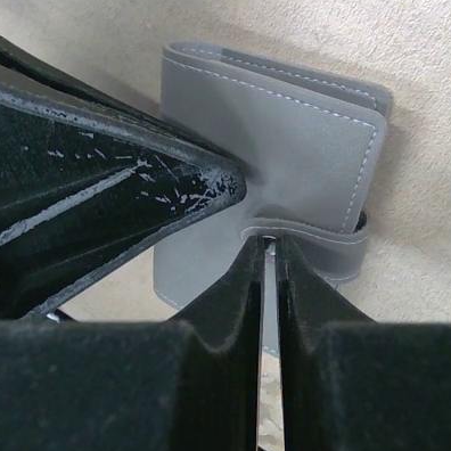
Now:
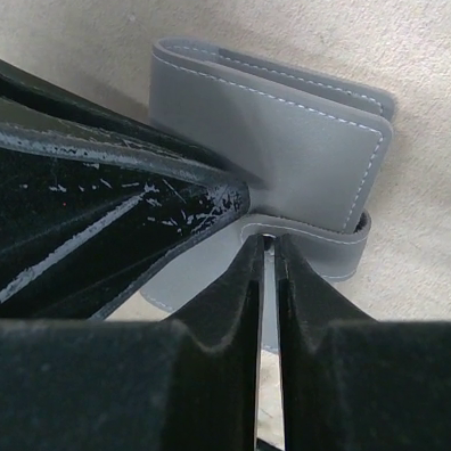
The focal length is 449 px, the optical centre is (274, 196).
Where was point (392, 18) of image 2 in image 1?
[382, 12]
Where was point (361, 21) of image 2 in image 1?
[353, 16]
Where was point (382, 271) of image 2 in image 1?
[387, 277]
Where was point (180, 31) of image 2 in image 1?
[189, 34]
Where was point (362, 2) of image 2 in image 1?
out of view
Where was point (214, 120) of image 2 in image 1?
[213, 114]
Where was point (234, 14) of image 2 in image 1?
[235, 16]
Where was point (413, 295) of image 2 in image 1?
[422, 304]
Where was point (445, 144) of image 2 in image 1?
[444, 139]
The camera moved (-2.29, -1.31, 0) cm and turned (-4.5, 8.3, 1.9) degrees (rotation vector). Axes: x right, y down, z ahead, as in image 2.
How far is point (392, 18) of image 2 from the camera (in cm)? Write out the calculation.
Same point in image 1: (382, 12)
Lens distortion: small
With the camera's turn undone = (382, 12) rotated by (4.5, -8.3, -1.9) degrees = (311, -28)
Parallax in x = 311 − 392 = -81 px
Pixels from centre = 311 − 274 = 37 px
Depth = (focal length × move right − pixels from centre × move ahead) / parallax = (449 × (-2.29) − 37 × 0) / (-81) = (-1028.21 − 0) / (-81) = -1028.21 / (-81) = 12.7 cm
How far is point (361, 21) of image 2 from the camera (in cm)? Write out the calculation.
Same point in image 1: (353, 16)
Lens distortion: small
With the camera's turn undone = (353, 16) rotated by (4.5, -8.3, -1.9) degrees = (282, -25)
Parallax in x = 282 − 361 = -79 px
Pixels from centre = 282 − 274 = 8 px
Depth = (focal length × move right − pixels from centre × move ahead) / parallax = (449 × (-2.29) − 8 × 0) / (-79) = (-1028.21 − 0) / (-79) = -1028.21 / (-79) = 13.0 cm
